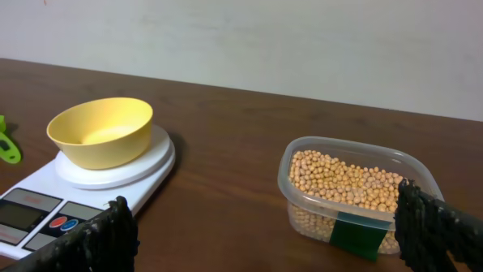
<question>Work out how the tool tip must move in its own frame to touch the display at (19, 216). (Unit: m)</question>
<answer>0.252 left / 0.132 down / 0.137 forward</answer>
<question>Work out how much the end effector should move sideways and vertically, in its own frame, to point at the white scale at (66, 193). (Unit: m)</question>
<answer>0.220 left / 0.125 down</answer>
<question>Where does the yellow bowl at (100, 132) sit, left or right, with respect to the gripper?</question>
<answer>left</answer>
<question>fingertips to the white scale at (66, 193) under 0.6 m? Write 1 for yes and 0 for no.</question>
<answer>1</answer>
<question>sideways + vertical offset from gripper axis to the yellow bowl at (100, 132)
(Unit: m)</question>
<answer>0.226 left / 0.095 down</answer>
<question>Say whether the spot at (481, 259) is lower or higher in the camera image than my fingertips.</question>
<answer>lower</answer>
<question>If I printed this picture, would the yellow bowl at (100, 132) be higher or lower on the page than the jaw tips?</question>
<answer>higher</answer>
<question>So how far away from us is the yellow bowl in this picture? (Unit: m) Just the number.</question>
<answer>0.373</answer>
